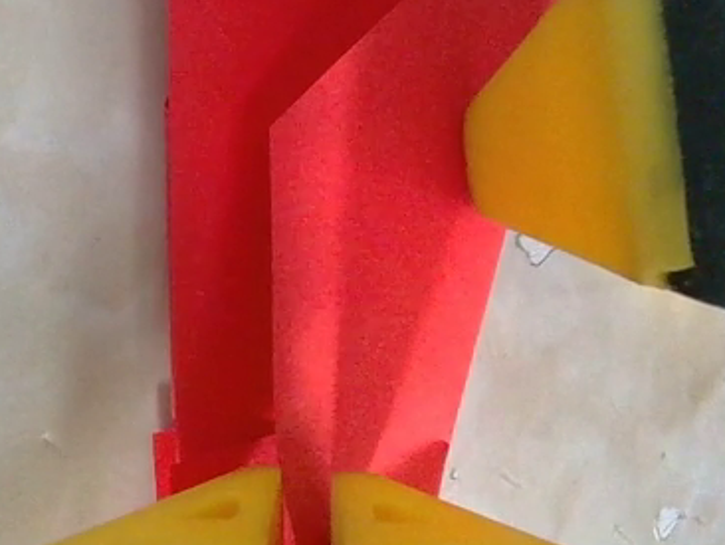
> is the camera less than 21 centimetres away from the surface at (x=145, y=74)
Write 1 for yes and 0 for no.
1
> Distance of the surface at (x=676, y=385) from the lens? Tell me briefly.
The surface at (x=676, y=385) sits about 18 centimetres away.
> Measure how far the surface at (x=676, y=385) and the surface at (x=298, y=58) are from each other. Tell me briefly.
Around 12 centimetres, point to point.
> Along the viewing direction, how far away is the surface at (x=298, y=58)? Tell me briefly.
Close to 10 centimetres.
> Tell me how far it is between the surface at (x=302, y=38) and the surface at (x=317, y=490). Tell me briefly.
Roughly 6 centimetres in a straight line.
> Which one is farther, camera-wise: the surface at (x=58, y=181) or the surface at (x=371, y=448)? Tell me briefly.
It would be the surface at (x=371, y=448).
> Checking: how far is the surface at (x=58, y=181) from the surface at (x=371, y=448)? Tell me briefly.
About 5 centimetres apart.
